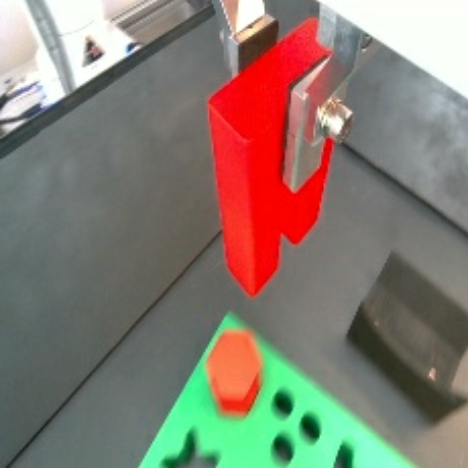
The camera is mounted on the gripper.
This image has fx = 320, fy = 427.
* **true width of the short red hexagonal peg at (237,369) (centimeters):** 4.7
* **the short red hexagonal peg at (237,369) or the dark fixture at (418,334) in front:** short red hexagonal peg
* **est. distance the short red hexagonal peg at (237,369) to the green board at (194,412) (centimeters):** 7.1
